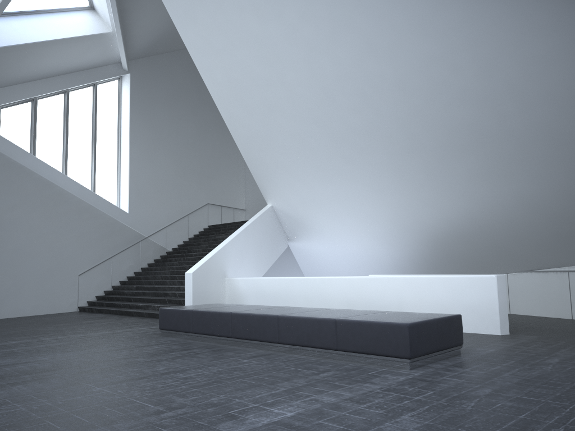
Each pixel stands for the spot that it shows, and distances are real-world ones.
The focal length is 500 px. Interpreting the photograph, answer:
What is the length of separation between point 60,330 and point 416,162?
9.19 metres

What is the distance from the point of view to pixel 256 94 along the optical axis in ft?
44.6

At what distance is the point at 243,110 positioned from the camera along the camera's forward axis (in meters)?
14.6

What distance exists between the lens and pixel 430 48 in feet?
30.1

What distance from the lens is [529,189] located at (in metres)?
10.4

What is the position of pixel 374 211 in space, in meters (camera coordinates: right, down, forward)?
(2.56, -0.11, 14.71)

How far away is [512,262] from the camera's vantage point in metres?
12.7

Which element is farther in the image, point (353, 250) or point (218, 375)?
point (353, 250)

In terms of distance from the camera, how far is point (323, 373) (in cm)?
607

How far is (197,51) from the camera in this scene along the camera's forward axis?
1370cm

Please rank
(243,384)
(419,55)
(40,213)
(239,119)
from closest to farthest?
1. (243,384)
2. (419,55)
3. (239,119)
4. (40,213)

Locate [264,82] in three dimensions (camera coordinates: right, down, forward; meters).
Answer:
(-0.61, -3.47, 13.00)

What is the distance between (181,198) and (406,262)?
1145 cm

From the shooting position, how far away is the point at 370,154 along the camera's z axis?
12683mm

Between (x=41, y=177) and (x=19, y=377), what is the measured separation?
12.1 meters

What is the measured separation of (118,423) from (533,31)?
7.92 m

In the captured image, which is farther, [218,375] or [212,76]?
[212,76]

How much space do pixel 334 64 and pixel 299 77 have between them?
1297mm

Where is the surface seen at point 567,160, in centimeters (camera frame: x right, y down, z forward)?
(524, -102, 931)

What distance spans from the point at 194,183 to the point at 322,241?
27.3ft

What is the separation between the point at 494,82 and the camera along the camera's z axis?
8937mm

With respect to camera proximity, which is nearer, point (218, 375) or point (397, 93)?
point (218, 375)

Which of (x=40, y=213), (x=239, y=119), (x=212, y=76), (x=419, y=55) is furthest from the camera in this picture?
(x=40, y=213)
